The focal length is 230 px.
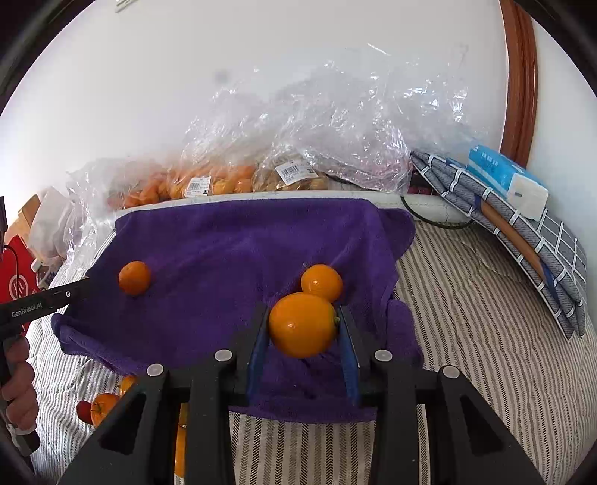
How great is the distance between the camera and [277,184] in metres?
0.30

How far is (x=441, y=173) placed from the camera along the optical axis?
0.24 metres

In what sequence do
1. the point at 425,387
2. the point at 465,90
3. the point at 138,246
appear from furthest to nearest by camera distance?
the point at 138,246, the point at 465,90, the point at 425,387

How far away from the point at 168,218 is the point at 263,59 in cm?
30.0

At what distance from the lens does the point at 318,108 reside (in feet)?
0.96

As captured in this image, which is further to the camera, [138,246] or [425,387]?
[138,246]

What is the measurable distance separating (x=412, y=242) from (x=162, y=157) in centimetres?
47.0

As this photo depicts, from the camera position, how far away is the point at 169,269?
226 mm

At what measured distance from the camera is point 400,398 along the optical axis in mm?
53

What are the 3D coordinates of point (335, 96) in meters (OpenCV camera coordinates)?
(0.046, -0.221, 0.267)

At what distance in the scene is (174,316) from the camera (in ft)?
0.60

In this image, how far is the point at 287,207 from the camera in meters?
0.25

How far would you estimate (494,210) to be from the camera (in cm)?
18.5

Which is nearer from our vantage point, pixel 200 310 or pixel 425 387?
pixel 425 387

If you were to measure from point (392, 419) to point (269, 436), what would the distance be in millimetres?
112

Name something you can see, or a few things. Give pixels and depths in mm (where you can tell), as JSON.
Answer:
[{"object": "big orange", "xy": [302, 323], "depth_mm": 102}, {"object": "tissue pack", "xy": [503, 179]}, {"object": "small red fruit", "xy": [84, 411]}, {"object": "purple towel", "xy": [242, 239], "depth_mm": 249}]

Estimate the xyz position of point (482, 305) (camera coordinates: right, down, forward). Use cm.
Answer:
(17.4, 5.0, 16.9)

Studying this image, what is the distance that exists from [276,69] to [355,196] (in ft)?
0.86
